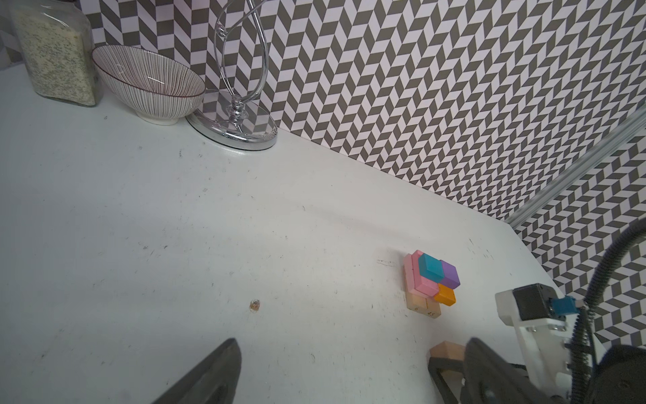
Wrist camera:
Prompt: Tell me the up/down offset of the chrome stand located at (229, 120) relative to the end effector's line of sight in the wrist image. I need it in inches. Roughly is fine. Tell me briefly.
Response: I'd say 2 in up.

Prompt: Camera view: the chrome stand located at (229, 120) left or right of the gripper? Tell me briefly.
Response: Should be left.

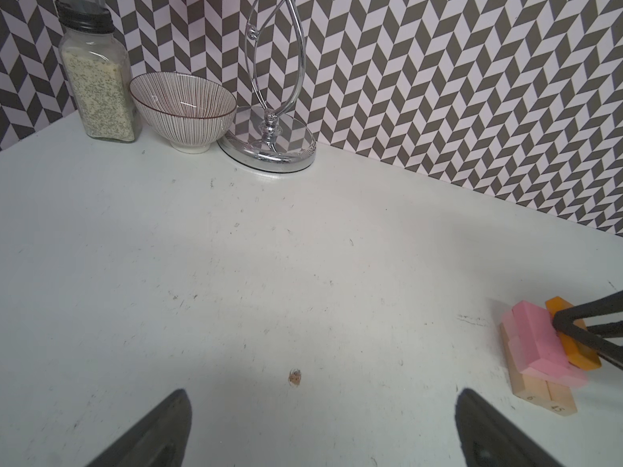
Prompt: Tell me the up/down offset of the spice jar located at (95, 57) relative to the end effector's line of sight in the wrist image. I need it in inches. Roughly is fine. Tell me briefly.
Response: I'd say 5 in up.

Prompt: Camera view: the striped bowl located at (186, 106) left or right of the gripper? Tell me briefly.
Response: Should be left.

